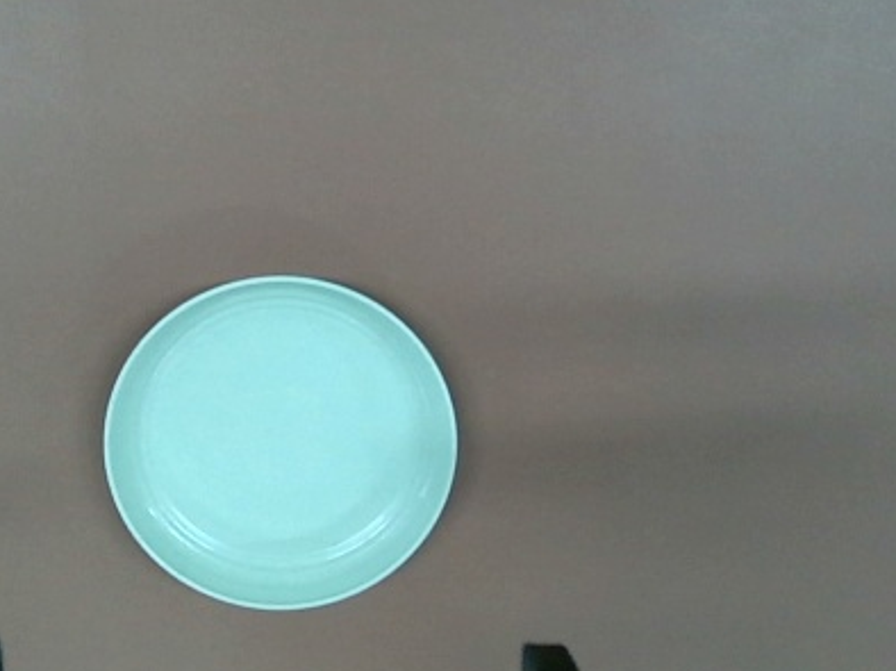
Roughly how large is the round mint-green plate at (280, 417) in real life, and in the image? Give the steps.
True size ~ 19.7 cm
Edge pixels: (105, 442), (455, 442)
Apparent size = 455 - 105 = 350 px
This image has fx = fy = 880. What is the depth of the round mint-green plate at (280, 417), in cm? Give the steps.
Depth = focal length * true size / apparent size = 880 * 19.7 / 350 = 49.5 cm
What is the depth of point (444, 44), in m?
0.468
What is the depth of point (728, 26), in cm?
47.1
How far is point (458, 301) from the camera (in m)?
0.501
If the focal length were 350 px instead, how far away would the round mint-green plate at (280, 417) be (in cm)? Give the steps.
Depth = focal length * true size / apparent size = 350 * 19.7 / 350 = 19.7 cm
